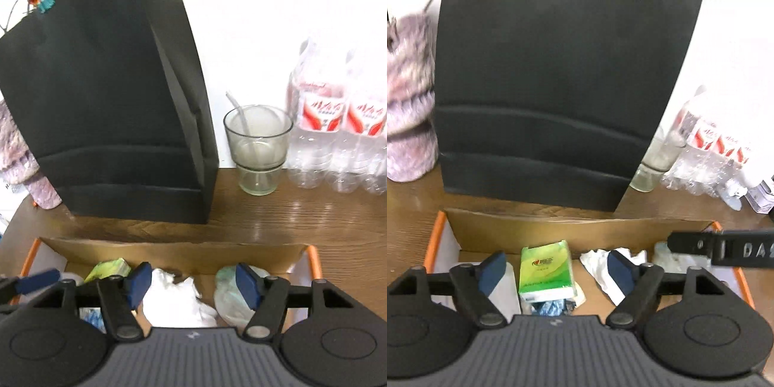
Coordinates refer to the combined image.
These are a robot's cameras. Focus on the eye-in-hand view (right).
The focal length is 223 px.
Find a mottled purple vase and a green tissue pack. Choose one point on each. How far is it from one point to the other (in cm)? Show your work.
Mottled purple vase: pixel (394, 101), depth ≈ 18.6 cm
Green tissue pack: pixel (545, 271), depth ≈ 19.6 cm
Gap in the image plane ≈ 25.0 cm
Depth gap = 19.6 − 18.6 = 1.0 cm
Straight-line distance = √(gap in the image plane² + depth gap²) = √(25.0² + 1.0²) = 25.0 cm
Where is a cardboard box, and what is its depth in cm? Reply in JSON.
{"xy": [558, 231], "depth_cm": 21.9}
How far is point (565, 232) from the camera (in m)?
0.22
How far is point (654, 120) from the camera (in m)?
0.21
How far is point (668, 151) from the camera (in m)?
0.32
